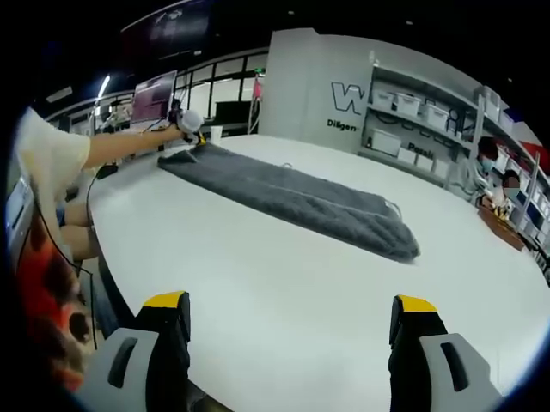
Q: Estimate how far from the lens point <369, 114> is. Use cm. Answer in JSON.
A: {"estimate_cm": 214.8}
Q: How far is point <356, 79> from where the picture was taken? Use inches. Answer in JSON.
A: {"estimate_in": 78.2}
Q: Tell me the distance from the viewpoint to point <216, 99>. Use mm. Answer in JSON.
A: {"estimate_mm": 3641}
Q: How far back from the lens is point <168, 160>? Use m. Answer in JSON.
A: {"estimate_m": 0.481}
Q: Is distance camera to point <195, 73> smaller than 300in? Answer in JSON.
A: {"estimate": true}
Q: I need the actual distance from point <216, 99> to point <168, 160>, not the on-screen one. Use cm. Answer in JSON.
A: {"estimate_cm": 434.6}
